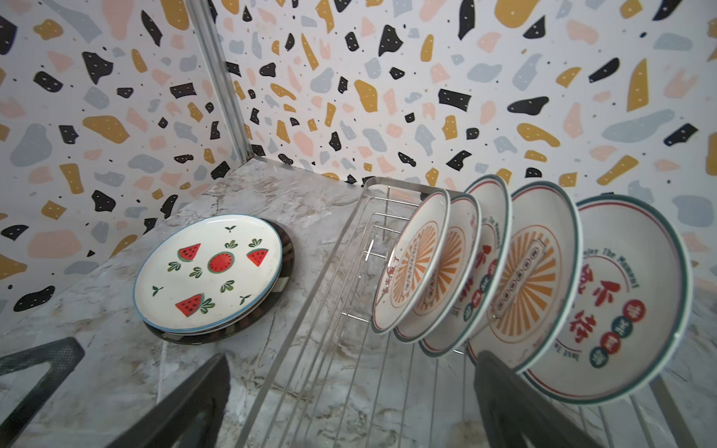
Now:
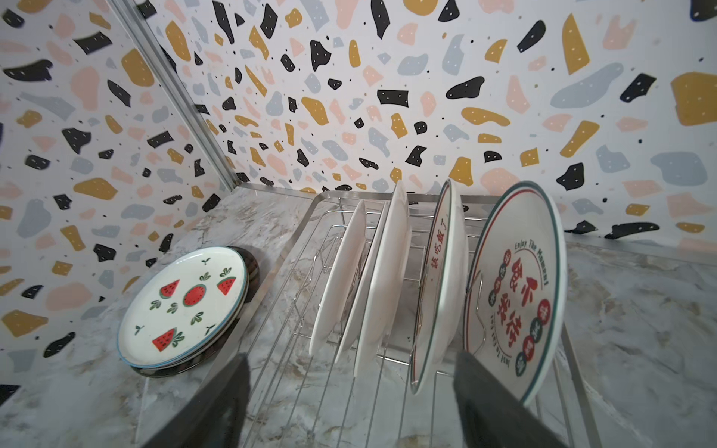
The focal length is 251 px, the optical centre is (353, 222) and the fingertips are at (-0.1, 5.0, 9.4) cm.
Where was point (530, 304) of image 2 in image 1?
[609, 304]
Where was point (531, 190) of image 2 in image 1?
[620, 203]
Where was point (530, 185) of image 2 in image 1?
[617, 198]
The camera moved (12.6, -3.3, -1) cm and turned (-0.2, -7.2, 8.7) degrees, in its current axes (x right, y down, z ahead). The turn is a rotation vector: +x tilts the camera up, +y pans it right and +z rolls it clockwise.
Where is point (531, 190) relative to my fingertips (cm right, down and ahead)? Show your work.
Same point in image 1: (620, 203)
Lens distortion: small
Corrected for the turn = (620, 203) rotated by (0.2, 7.2, -8.7) degrees = (691, 150)
Shift in x = 691 - 531 = 160 px
Pixels from centre = 691 - 353 = 338 px
Depth = (focal length * move right - pixels from centre * move ahead) / shift = (251 * 12.6 - 338 * (-1)) / 160 = (3162.6 - (-338)) / 160 = 3500.6 / 160 = 21.9 cm
Right of the camera ≈ 15.6 cm
Down from the camera ≈ -2.6 cm
From the fingertips = (right, down, depth) - fingertips = (15.6, -2.6, 21.9) - (-0.1, 5.0, 9.4) = (15.7, -7.6, 12.5) cm
Between the fingers? no
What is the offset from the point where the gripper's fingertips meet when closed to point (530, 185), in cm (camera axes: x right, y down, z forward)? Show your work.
Same point in image 1: (617, 198)
Lens distortion: small
Corrected for the turn = (617, 198) rotated by (0.2, 7.2, -8.7) degrees = (686, 144)
Shift in x = 686 - 530 = 156 px
Pixels from centre = 686 - 353 = 333 px
Depth = (focal length * move right - pixels from centre * move ahead) / shift = (251 * 12.6 - 333 * (-1)) / 156 = (3162.6 - (-333)) / 156 = 3495.6 / 156 = 22.4 cm
Right of the camera ≈ 15.9 cm
Down from the camera ≈ -3.1 cm
From the fingertips = (right, down, depth) - fingertips = (15.9, -3.1, 22.4) - (-0.1, 5.0, 9.4) = (16.0, -8.1, 13.0) cm
Between the fingers? no
